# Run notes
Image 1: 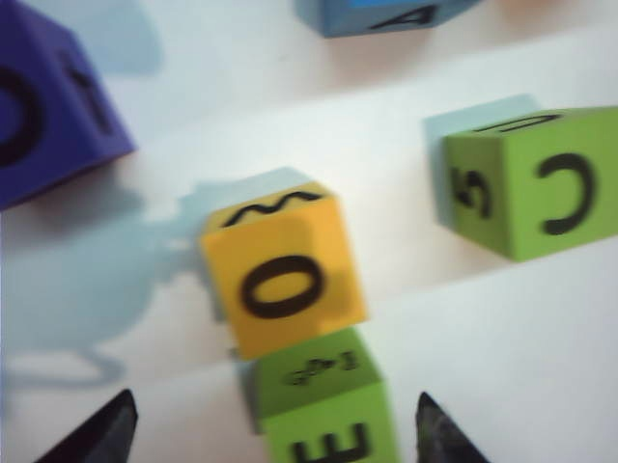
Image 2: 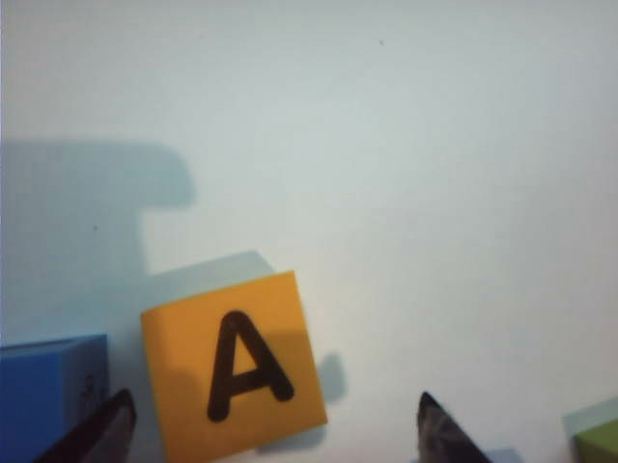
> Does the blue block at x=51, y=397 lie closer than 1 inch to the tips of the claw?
no
